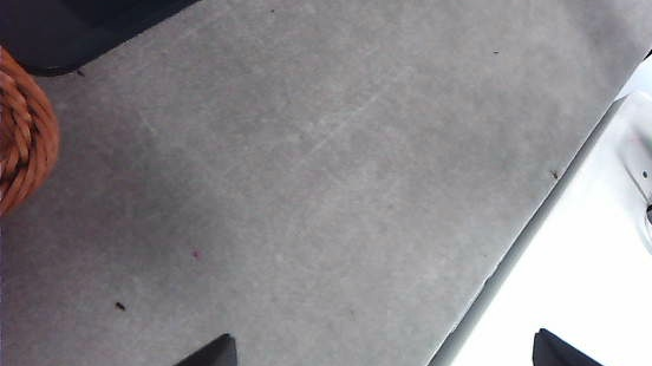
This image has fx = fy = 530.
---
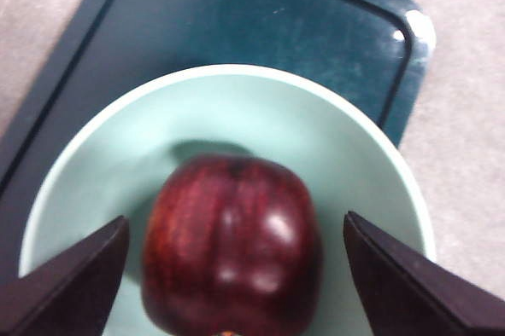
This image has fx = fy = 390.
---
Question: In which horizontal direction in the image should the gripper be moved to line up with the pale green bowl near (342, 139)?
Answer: right

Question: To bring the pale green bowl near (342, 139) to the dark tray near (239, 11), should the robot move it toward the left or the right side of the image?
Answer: left

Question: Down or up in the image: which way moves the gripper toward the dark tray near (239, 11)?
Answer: up

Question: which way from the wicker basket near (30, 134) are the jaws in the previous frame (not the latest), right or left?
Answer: right

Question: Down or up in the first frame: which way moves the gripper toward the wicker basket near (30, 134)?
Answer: up

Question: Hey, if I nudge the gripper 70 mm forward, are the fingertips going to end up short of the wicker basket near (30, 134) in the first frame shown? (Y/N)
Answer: Y

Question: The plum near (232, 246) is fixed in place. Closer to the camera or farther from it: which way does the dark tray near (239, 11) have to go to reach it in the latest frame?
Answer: closer

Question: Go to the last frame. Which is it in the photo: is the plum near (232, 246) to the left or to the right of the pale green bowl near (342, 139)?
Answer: left

